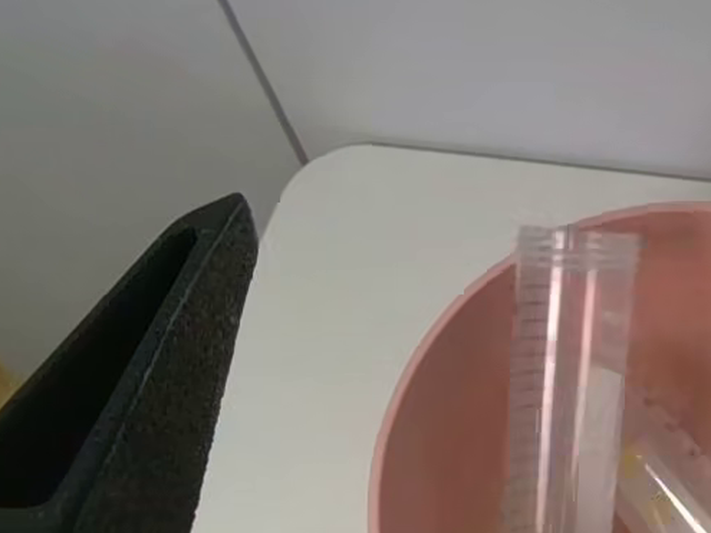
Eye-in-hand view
When you look at this picture and think about how far things are from the camera, which would you say is nearer, the spot at (217, 471) or the spot at (579, 279)?
The spot at (579, 279).
From the viewpoint of this shot, is the spot at (694, 345) under 160 mm away? Yes or no?
No.
Who's closer to the camera, the spot at (135, 128) or the spot at (256, 476)?
The spot at (256, 476).
Depth of the spot at (45, 119) from the viewer?
About 441 mm.
